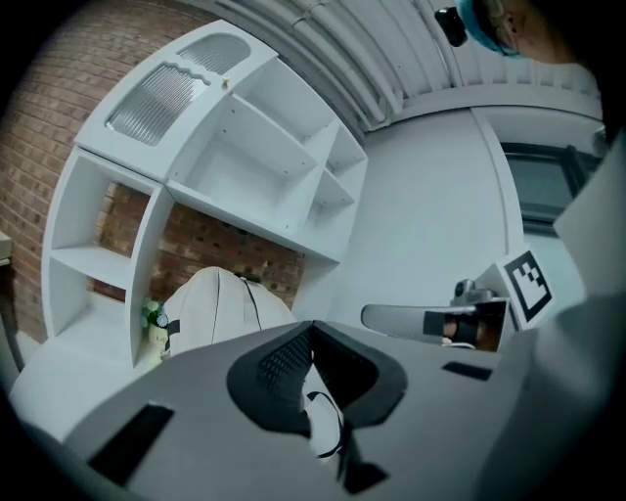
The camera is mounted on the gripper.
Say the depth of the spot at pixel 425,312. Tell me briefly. Approximately 9.3 cm.
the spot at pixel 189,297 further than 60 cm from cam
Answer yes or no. no
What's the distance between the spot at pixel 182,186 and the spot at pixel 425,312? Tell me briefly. Close to 47.1 cm.
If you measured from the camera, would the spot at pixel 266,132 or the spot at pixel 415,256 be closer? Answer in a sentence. The spot at pixel 266,132 sits closer.
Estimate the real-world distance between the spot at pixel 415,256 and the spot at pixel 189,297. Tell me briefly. About 96.8 cm, straight-line.
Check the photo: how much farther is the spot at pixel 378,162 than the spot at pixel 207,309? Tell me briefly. Just about 86.7 cm.
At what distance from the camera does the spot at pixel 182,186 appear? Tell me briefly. 26.2 cm.
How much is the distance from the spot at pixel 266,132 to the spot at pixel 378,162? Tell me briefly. Approximately 106.9 cm.
